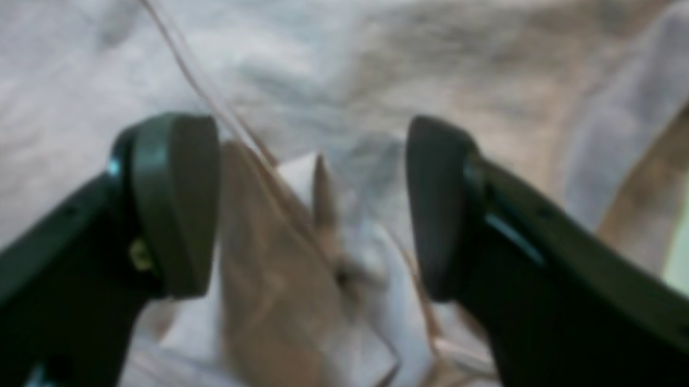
pixel column 519, row 327 camera range (inches): 3
pixel column 328, row 181 distance from lens (inches): 4
pixel column 181, row 62 observed depth (inches): 4
